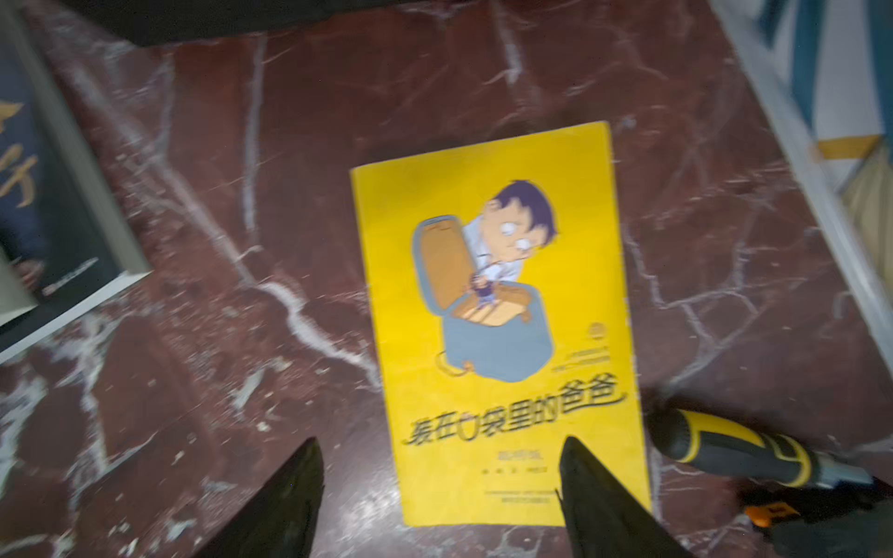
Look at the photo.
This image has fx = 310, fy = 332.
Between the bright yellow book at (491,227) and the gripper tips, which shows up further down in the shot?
The gripper tips are further down in the shot.
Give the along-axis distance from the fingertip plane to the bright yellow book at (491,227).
The bright yellow book at (491,227): 4.3 in.
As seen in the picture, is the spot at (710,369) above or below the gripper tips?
The spot at (710,369) appears above the gripper tips in the picture.
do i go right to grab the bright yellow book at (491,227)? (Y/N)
Y
